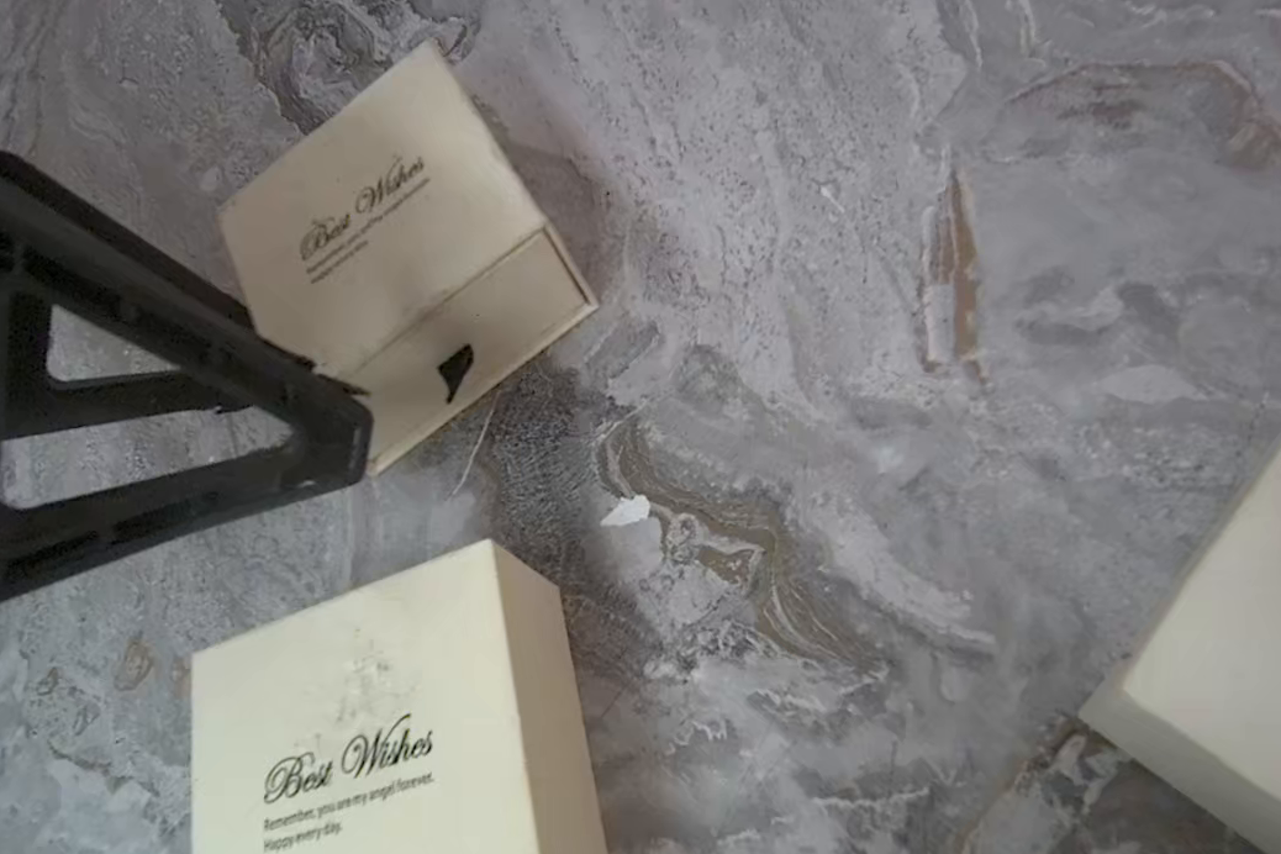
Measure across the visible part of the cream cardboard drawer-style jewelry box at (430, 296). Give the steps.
Physical span ≈ 8.4 cm
Edge pixels: (307, 136), (497, 383)
Span in pixels = √((497 - 307)² + (383 - 136)²) = 312 px
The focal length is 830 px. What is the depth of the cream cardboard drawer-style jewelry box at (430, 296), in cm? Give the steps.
Distance = focal length × physical span / span in pixels = 830 × 8.4 / 312 = 22.3 cm
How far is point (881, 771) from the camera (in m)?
0.170
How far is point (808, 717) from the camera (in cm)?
17.8
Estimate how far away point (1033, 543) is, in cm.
17.4
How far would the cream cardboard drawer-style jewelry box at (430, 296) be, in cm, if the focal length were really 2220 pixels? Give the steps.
Distance = focal length × physical span / span in pixels = 2220 × 8.4 / 312 = 59.8 cm
